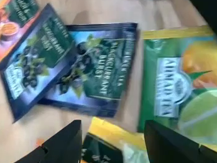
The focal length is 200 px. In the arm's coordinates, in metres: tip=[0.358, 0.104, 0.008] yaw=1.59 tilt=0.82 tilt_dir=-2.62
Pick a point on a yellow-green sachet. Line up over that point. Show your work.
Yellow-green sachet: pixel (122, 162)
Spot straight below the gripper: (122, 129)
Gap right in the picture: about -0.001 m
Gap up in the picture: about -0.017 m
Picture right, in the arm's axes = (cos(yaw), sin(yaw)) = (cos(1.59), sin(1.59)) = (-0.019, 1.000)
Picture up, in the arm's axes = (-sin(yaw), cos(yaw)) = (-1.000, -0.019)
Move = gap right * picture right + gap up * picture up = -0.001 * (-0.019, 1.000) + (-0.017) * (-1.000, -0.019) = (0.017, -0.001) m
Target = tip + move = (0.358, 0.104) + (0.017, -0.001) = (0.375, 0.103) m
Length of the move = sqrt(0.017^2 + (-0.001)^2) = 0.017 m
Lined up to begin with (within 0.02 m)? 0.017 < 0.02, so yes
